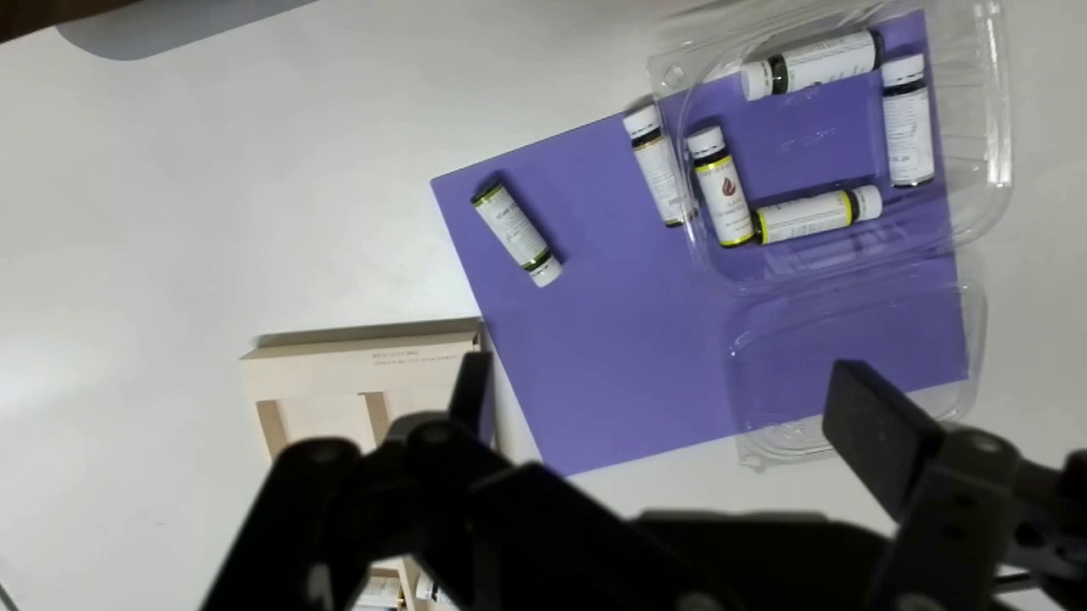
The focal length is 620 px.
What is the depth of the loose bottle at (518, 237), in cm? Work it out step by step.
Real span ≈ 7.8 cm
Edges: (484, 191), (552, 281)
Span in the image = √((552 - 484)² + (281 - 191)²) = 113 px
Distance from the camera = focal length × real span / span in the image = 620 × 7.8 / 113 = 42.8 cm
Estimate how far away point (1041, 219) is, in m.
0.427
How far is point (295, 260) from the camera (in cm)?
46.7
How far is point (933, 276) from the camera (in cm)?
44.0
